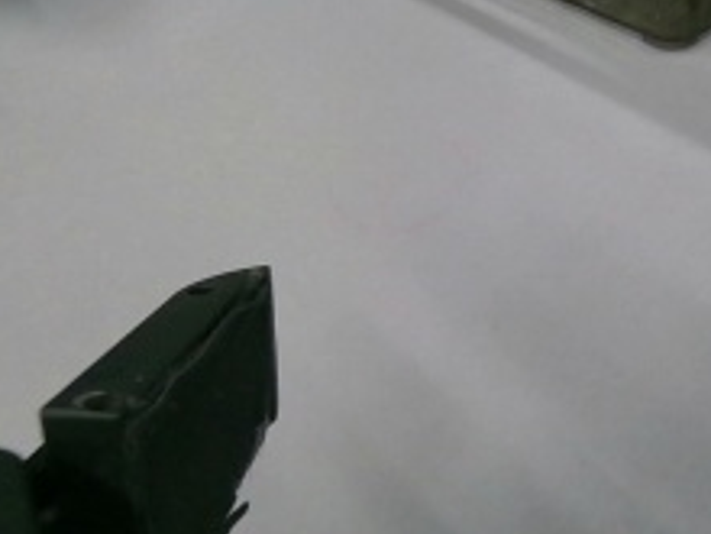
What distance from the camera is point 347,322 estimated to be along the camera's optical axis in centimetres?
16.7

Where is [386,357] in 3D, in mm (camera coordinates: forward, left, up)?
(159, -7, -20)

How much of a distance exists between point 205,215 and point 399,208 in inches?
2.13

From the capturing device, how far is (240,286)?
9.0 centimetres

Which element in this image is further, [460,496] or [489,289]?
[489,289]

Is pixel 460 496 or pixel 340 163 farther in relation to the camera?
pixel 340 163

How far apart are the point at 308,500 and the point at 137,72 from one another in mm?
174

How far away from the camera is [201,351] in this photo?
0.077 meters

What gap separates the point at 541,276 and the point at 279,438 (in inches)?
2.72

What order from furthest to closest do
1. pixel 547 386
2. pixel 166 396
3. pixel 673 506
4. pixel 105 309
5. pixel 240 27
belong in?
pixel 240 27 → pixel 105 309 → pixel 547 386 → pixel 673 506 → pixel 166 396

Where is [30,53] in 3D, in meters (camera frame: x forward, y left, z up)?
(0.279, 0.117, 0.079)

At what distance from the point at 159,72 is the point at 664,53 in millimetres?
169

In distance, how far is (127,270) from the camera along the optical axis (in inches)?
7.64

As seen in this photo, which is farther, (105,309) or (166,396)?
(105,309)

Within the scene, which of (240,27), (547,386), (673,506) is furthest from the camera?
(240,27)

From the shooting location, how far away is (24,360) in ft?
0.595

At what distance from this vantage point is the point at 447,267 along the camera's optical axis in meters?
0.172

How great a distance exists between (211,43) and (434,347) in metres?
0.158

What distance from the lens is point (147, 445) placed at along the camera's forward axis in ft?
0.221

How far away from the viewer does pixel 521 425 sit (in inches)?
5.52

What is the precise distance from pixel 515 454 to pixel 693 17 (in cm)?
14.8

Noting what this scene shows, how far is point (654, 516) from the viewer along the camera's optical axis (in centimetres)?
12.3

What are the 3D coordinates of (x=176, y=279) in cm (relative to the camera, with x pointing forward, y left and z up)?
(18.8, 4.4, -0.3)
